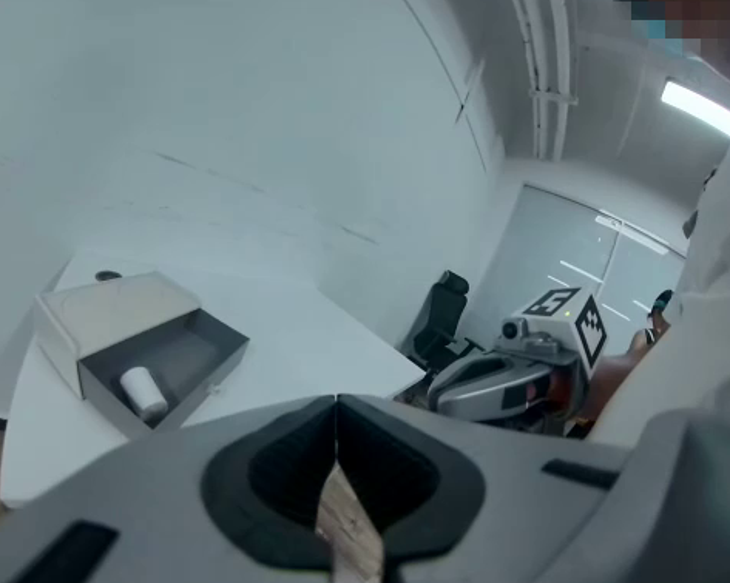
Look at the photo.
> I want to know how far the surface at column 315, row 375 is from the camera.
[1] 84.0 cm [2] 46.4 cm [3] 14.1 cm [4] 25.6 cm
[2] 46.4 cm
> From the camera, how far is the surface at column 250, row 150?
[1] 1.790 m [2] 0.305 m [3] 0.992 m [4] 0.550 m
[4] 0.550 m
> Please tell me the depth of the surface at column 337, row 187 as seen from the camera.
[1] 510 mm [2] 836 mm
[2] 836 mm
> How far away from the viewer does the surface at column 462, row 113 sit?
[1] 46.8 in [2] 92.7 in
[1] 46.8 in
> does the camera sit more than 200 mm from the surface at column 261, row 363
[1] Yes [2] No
[1] Yes
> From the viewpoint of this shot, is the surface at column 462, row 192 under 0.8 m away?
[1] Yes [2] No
[2] No
